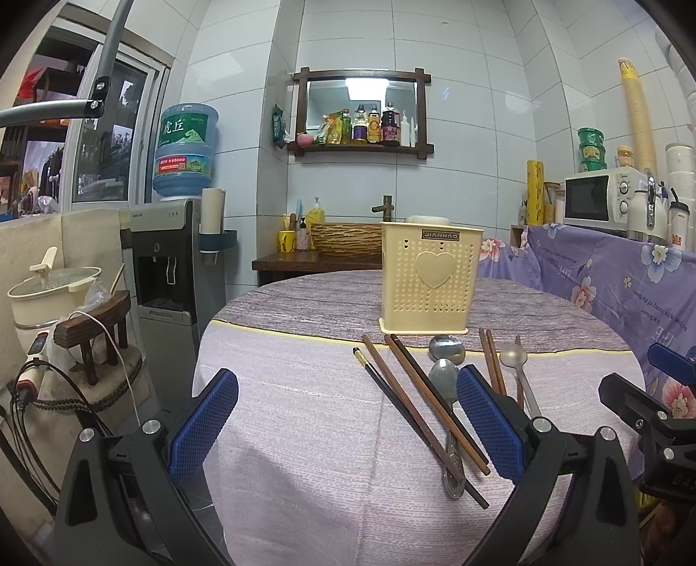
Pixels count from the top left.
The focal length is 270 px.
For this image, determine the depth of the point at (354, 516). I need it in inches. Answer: Approximately 4.5 in.
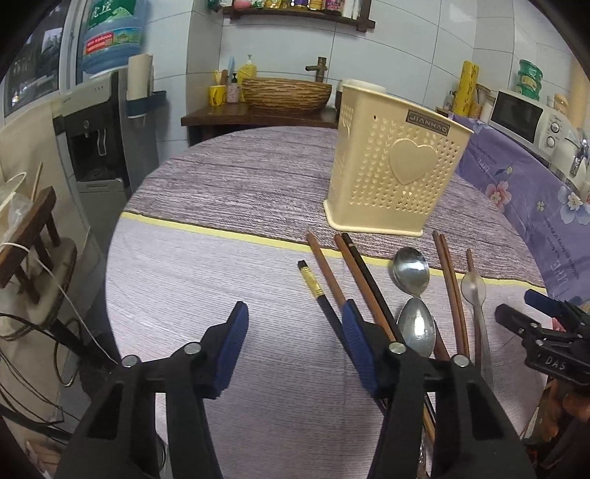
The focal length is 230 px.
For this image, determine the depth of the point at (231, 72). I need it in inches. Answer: Approximately 34.8 in.
